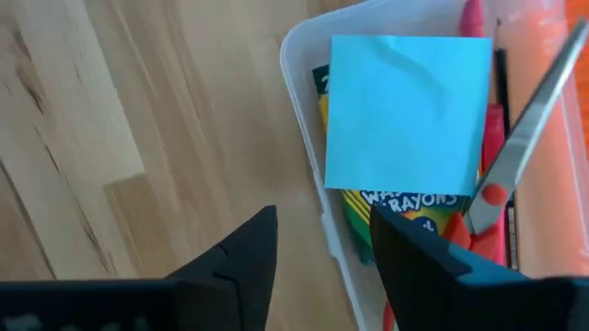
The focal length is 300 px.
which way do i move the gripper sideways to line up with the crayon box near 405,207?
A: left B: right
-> B
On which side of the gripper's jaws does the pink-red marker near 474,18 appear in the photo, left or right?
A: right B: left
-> A
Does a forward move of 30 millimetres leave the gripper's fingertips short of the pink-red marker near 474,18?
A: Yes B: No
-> A
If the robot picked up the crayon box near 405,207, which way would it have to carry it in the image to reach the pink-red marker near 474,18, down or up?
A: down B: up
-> B
